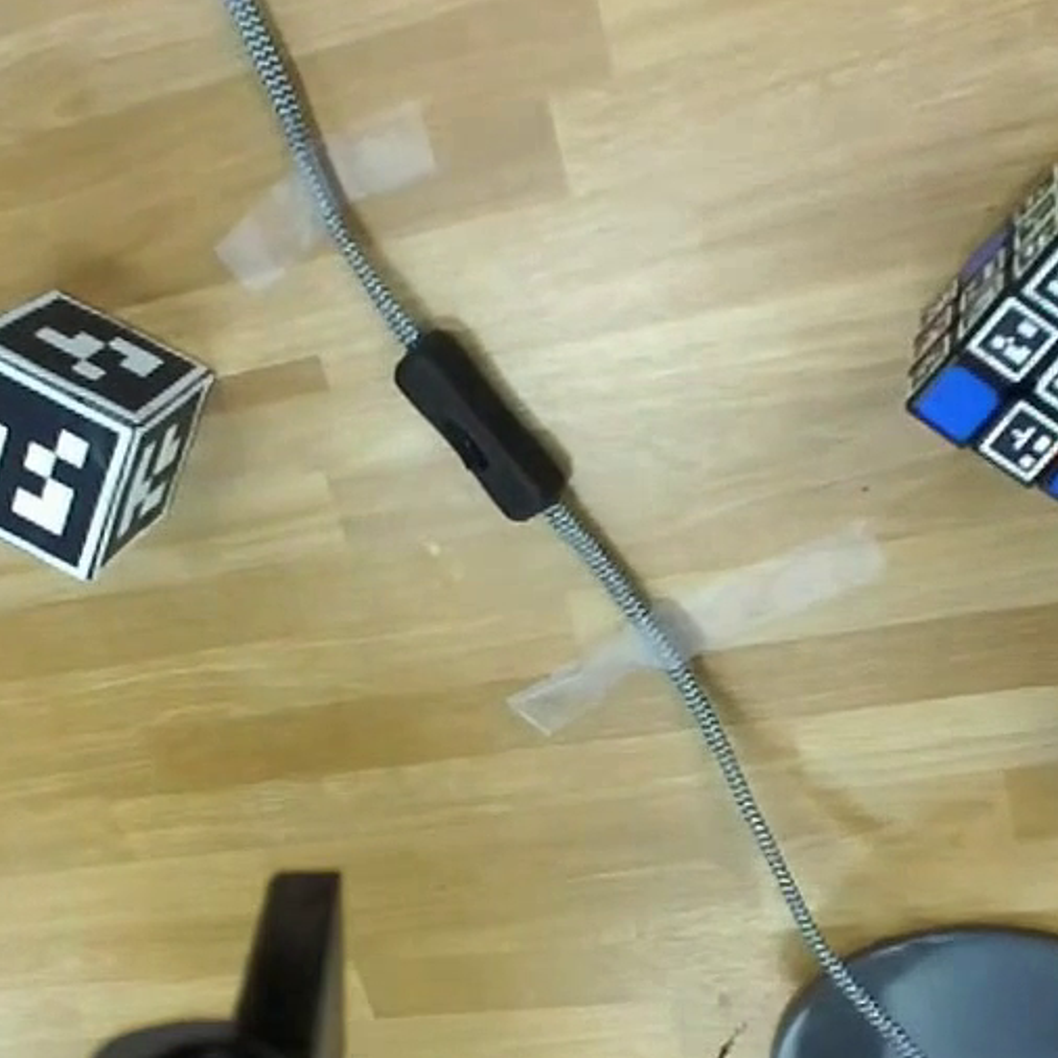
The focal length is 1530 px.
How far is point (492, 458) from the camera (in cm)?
44.4
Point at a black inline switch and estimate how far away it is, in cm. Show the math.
Pixel: (444, 377)
Edge pixels: (412, 344), (548, 506)
Size in pixels = sqrt((548 - 412)**2 + (506 - 344)**2) = 212 px
Actual size ~ 6.0 cm
Depth = focal length * actual size / size in pixels = 1530 * 6.0 / 212 = 43.3 cm
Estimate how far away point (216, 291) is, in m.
0.458
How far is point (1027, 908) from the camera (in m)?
0.497
